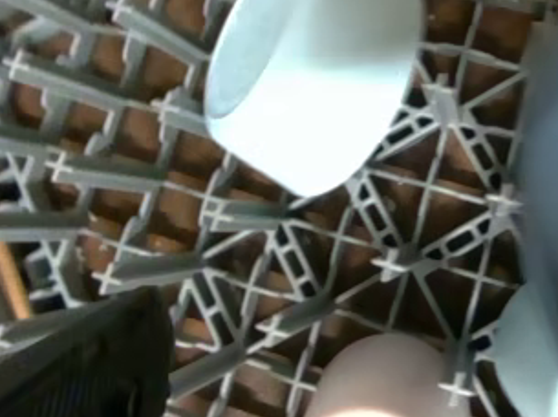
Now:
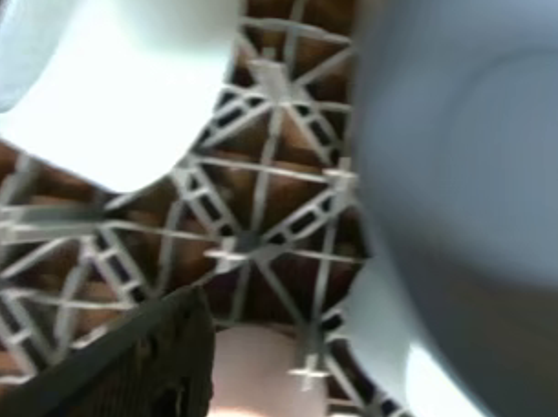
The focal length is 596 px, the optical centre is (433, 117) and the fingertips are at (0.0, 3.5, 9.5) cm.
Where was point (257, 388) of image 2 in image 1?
[404, 395]
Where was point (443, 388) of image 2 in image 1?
out of view
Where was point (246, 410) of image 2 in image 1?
[391, 413]
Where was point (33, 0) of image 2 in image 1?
[249, 22]
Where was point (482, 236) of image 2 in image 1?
out of view
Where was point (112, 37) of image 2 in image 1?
[311, 59]
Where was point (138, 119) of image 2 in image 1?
[325, 133]
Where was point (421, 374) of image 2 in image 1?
out of view
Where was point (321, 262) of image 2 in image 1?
[475, 282]
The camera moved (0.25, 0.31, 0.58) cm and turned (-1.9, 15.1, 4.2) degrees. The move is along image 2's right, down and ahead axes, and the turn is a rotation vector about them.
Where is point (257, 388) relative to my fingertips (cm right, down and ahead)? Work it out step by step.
Match in image 1: (404, 395)
Lens distortion: small, but the point shifts too little to triangulate reliably
Depth by eye ≈ 21.4 cm
Right of the camera = (x − centre x) × depth / focal length = (257 − 433) × 21.4 / 596 = -6.3 cm
Down from the camera = (y − centre y) × depth / focal length = (388 − 117) × 21.4 / 596 = 9.7 cm
Offset = (right, down, depth) − fingertips = (-6.3, 9.7, 21.4) − (0.0, 3.5, 9.5) = (-6.3, 6.2, 11.9) cm
Is that point where the fingertips would close? no
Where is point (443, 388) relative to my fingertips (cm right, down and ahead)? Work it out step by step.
Match in image 1: out of view, so can't triangulate
Depth by eye ≈ 19.8 cm
Right of the camera = (x − centre x) × depth / focal length = (443 − 433) × 19.8 / 596 = 0.3 cm
Down from the camera = (y − centre y) × depth / focal length = (388 − 117) × 19.8 / 596 = 9.0 cm
Offset = (right, down, depth) − fingertips = (0.3, 9.0, 19.8) − (0.0, 3.5, 9.5) = (0.3, 5.5, 10.3) cm
Is that point where the fingertips would close? no
